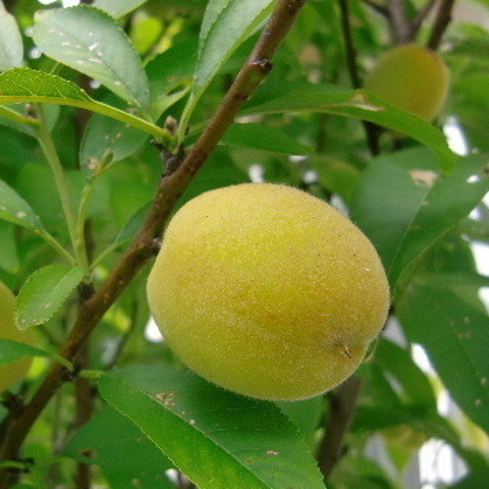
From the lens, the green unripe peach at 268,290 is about 9 in away.
